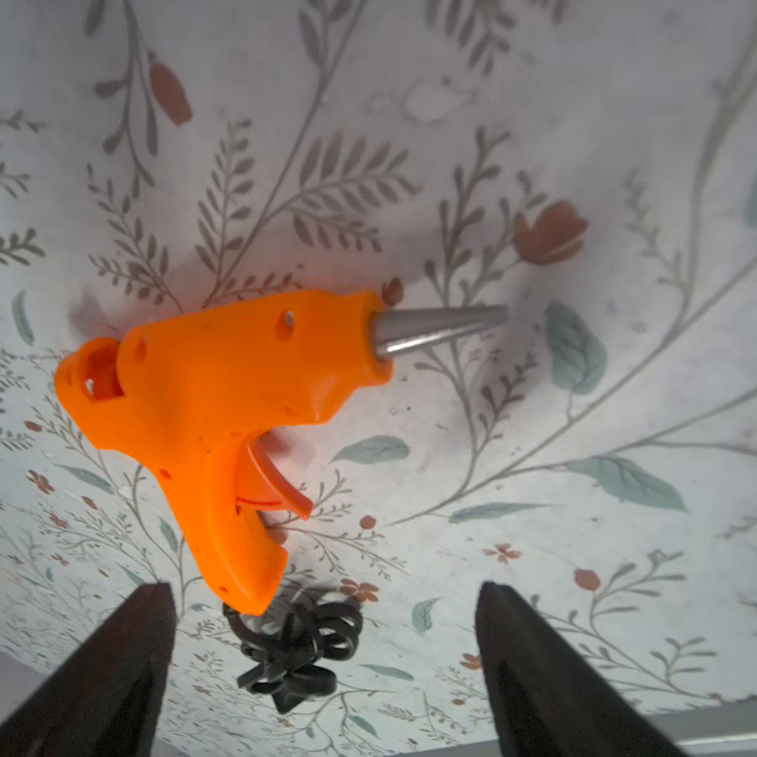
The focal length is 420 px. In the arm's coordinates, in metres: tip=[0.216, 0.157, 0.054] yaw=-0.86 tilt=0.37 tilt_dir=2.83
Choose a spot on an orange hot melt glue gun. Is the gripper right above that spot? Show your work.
Orange hot melt glue gun: pixel (175, 395)
Going straight down, the gripper lands at: (376, 447)
Offset right in the image ~ -0.048 m
Offset up in the image ~ 0.028 m
Image right, in the arm's axes = (cos(yaw), sin(yaw)) = (cos(-0.86), sin(-0.86)) = (0.652, -0.758)
Image up, in the arm's axes = (-sin(yaw), cos(yaw)) = (0.758, 0.652)
Move = offset right * image right + offset up * image up = -0.048 * (0.652, -0.758) + 0.028 * (0.758, 0.652) = (-0.010, 0.055) m
Target = tip + move = (0.216, 0.157) + (-0.010, 0.055) = (0.206, 0.212) m
Length of the move = sqrt((-0.010)**2 + 0.055**2) = 0.056 m
Lined up (within 0.02 m)? 0.056 >= 0.02, so no
